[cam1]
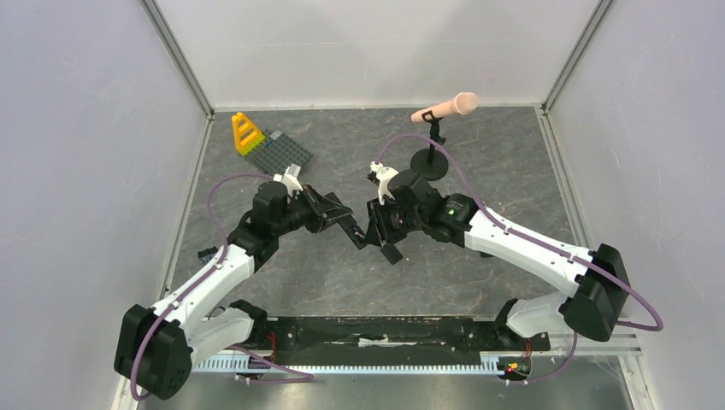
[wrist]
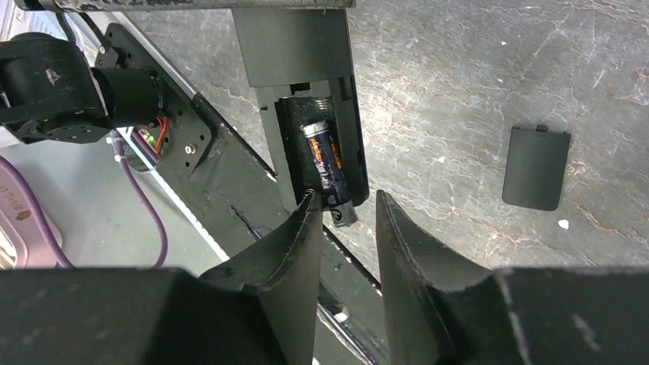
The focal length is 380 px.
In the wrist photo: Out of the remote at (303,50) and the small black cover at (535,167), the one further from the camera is the small black cover.
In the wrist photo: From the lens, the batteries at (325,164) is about 14.4 centimeters away.
